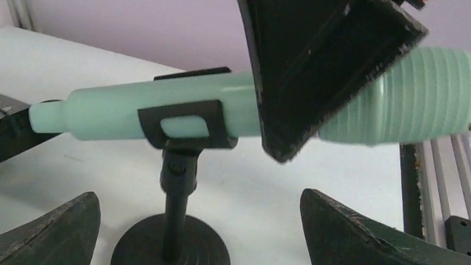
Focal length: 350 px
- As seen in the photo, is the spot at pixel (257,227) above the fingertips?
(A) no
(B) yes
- A
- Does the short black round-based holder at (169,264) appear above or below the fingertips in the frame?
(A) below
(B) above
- A
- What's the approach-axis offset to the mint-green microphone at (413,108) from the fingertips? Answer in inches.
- 0.8 in
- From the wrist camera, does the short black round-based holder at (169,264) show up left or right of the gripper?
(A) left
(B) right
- A
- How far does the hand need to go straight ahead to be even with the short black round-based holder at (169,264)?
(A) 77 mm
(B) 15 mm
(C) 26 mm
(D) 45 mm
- D
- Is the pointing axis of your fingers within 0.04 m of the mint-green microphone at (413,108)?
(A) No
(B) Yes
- A
